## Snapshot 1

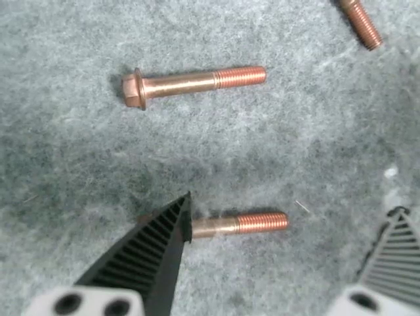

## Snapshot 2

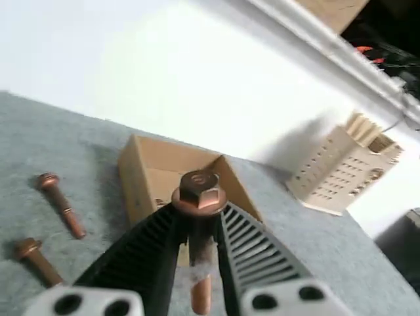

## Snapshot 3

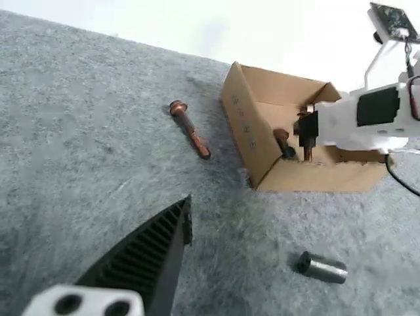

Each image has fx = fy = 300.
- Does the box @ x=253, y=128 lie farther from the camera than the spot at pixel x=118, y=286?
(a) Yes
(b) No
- a
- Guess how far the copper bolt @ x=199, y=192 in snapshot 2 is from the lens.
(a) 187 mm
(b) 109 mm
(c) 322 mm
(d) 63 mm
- b
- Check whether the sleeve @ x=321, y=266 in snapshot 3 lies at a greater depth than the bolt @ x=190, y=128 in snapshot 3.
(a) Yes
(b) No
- b
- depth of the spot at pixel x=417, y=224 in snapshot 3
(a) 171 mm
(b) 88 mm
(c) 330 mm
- c
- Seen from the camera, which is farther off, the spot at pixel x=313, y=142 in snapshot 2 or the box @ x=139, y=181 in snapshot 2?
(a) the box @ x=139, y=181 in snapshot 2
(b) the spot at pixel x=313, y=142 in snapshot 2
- b
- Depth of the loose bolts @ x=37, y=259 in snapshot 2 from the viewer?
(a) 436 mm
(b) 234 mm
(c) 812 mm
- b
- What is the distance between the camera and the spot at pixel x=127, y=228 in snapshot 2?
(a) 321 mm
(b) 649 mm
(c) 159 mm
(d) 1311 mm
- a
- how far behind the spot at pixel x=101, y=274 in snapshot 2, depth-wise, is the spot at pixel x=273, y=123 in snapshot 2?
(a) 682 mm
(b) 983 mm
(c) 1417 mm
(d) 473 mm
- d
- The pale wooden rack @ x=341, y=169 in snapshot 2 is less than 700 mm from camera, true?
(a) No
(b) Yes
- b
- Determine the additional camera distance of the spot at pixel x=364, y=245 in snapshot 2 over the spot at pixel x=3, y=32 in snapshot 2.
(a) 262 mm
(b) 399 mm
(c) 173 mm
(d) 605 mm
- a
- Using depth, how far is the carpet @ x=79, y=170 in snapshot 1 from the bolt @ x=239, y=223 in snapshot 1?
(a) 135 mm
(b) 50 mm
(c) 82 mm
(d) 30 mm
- c
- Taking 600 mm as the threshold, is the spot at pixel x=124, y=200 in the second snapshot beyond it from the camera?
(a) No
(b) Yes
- a
